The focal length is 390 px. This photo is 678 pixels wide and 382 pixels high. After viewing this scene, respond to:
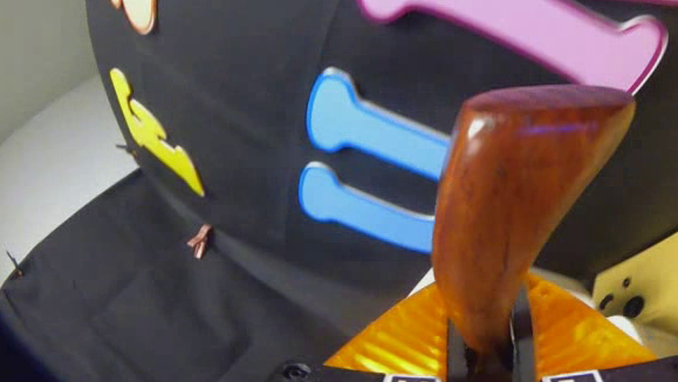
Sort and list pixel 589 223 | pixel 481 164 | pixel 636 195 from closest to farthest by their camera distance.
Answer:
pixel 481 164, pixel 636 195, pixel 589 223

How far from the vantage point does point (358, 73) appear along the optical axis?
1.227 ft

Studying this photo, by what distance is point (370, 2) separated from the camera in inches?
12.09

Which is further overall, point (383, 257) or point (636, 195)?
point (383, 257)

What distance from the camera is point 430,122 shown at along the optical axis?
38.6 cm

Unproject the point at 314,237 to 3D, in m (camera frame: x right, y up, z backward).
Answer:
(-0.050, -0.098, -0.709)

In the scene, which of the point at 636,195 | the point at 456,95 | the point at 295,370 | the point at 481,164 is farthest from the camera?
the point at 636,195

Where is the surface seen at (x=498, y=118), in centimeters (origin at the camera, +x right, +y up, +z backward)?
(2.7, 1.4, -5.9)

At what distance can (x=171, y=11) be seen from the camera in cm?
44.6

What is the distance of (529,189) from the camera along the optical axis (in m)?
0.062

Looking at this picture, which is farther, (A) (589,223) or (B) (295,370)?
(A) (589,223)

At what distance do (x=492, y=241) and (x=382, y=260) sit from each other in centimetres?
63.1

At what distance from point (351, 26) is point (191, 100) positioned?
33.4cm

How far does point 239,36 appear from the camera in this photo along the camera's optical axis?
0.418 m

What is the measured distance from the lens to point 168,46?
1.632 ft

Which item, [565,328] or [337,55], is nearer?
[565,328]

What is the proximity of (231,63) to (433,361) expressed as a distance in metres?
0.464

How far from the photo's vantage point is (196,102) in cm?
55.5

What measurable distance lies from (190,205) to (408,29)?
733mm

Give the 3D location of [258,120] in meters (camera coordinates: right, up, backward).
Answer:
(-0.116, 0.104, -0.513)

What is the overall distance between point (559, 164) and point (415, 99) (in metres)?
0.332

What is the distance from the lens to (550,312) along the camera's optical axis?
10.0 centimetres
